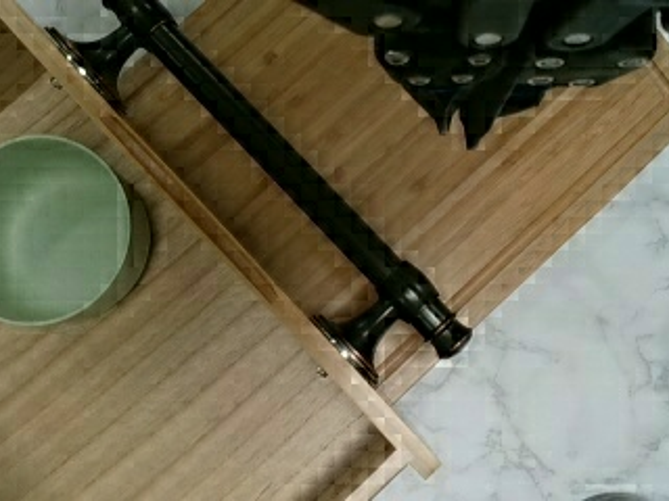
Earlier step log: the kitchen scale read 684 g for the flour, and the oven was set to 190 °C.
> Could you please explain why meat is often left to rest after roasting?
Resting lets the juices settle back through the meat, so fewer run out when it is carved.
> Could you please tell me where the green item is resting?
On the wooden tray surface
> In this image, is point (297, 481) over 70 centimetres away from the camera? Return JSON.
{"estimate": false}
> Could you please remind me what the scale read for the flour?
The scale read 684 g for the flour.
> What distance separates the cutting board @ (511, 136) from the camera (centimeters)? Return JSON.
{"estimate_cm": 44.2}
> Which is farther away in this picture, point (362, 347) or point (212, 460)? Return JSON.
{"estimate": "point (212, 460)"}
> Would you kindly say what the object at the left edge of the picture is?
It is a round green bowl.
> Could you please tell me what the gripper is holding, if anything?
The gripper does not appear to be holding anything.
